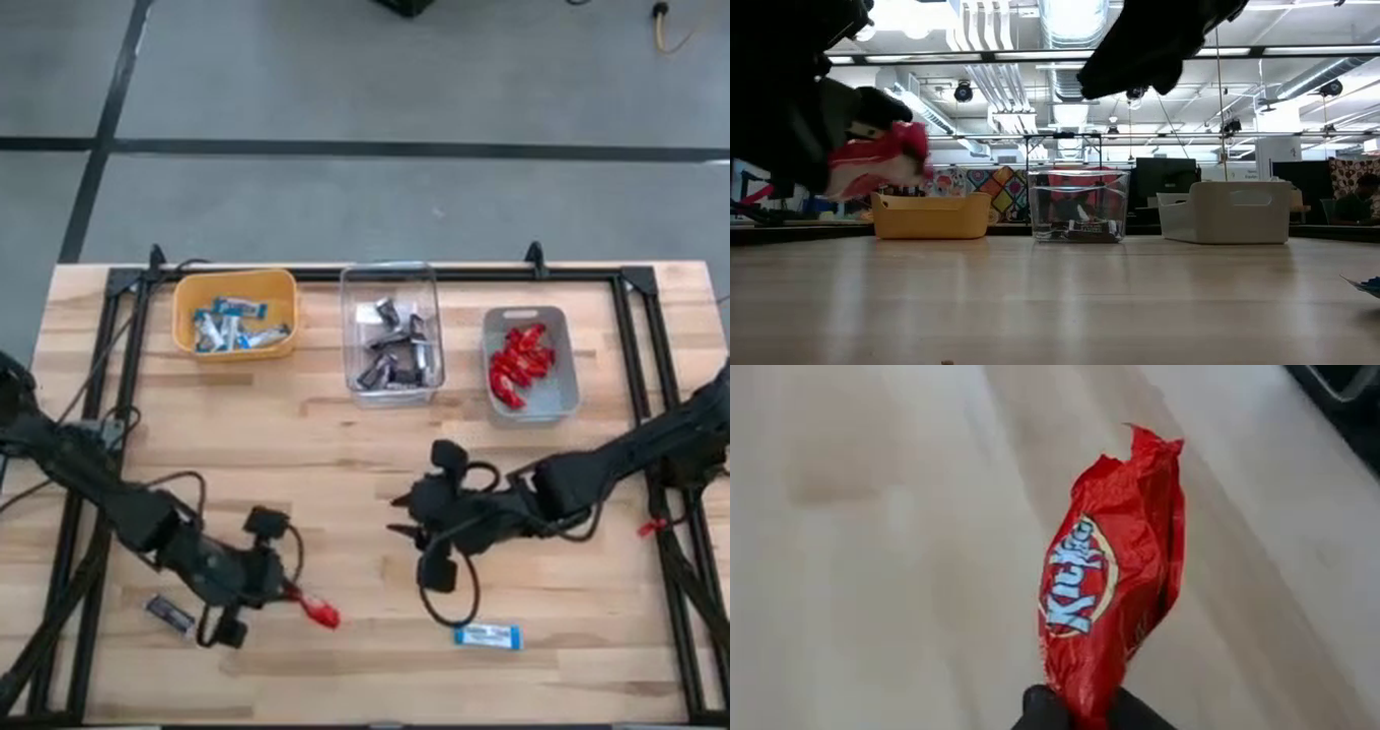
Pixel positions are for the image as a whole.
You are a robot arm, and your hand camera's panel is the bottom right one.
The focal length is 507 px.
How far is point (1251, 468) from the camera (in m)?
0.206
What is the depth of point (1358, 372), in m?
0.198
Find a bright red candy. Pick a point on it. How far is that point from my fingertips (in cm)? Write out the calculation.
Where the fingertips would meet: pixel (1082, 709), depth ≈ 11.0 cm
Bright red candy: pixel (1107, 584), depth ≈ 9.8 cm
Forward = object depth − fingertip depth = 9.8 − 11.0 = -1.2 cm
Right of the fingertips ≈ 0.4 cm
Down from the fingertips ≈ -2.6 cm
Distance = √(forward² + right² + down²) = √((-1.2)² + 0.4² + (-2.6)²) = 2.9 cm
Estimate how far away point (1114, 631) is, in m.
0.095
